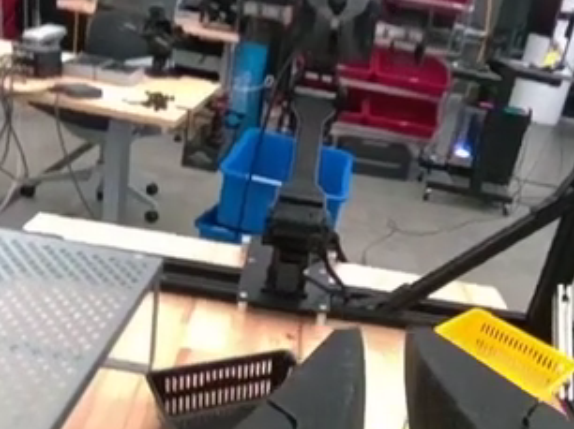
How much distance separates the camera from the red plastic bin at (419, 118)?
3.631 metres.
